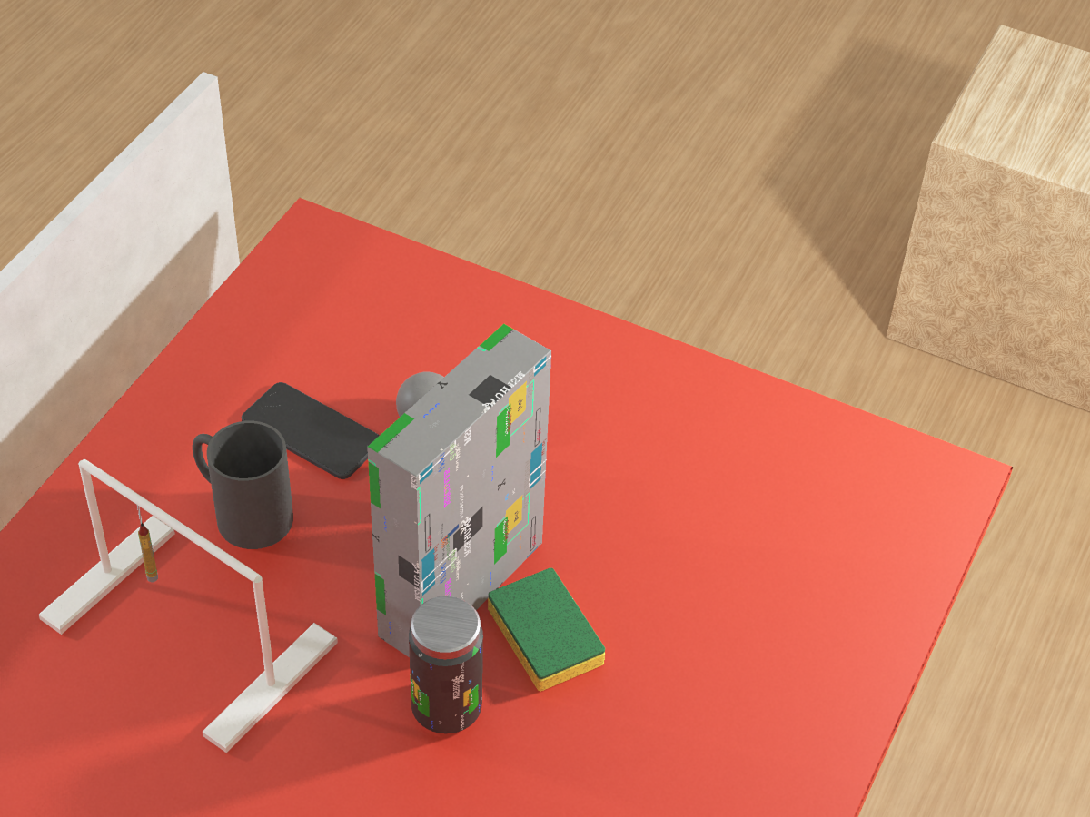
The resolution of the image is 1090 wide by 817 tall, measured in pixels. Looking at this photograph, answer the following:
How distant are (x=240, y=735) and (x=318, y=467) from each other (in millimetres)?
342

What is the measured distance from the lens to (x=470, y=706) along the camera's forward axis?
1.82 metres

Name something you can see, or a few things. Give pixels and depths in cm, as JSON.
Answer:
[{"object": "phone", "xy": [313, 429], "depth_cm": 208.8}, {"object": "sponge", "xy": [546, 629], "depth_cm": 189.9}]

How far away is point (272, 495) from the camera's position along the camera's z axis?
193.7 cm

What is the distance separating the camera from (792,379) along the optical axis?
3.22m

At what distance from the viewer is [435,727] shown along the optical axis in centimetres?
183.5

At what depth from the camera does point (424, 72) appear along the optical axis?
12.252ft

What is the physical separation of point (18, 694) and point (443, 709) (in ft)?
1.36

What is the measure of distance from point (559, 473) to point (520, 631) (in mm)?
231

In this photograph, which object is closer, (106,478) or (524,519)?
(106,478)

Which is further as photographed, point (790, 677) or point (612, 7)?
point (612, 7)

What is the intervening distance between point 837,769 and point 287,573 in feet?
1.92

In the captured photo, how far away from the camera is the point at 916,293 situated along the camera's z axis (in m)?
3.19

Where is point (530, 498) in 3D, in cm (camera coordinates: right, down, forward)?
(-1.4, 9.0, 192.0)

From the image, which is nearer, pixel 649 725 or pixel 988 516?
pixel 649 725

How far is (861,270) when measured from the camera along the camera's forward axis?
340.2cm

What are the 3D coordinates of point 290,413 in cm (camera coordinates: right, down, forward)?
(-27.8, 0.5, 210.3)

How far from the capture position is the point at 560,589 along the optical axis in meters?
1.93
